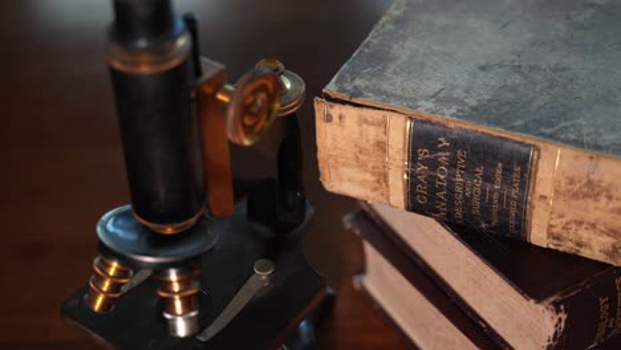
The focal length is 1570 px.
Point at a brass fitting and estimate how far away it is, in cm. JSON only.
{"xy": [106, 284], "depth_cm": 75.1}
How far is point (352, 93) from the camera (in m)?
0.80
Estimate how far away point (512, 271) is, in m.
0.80
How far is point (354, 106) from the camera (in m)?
0.80
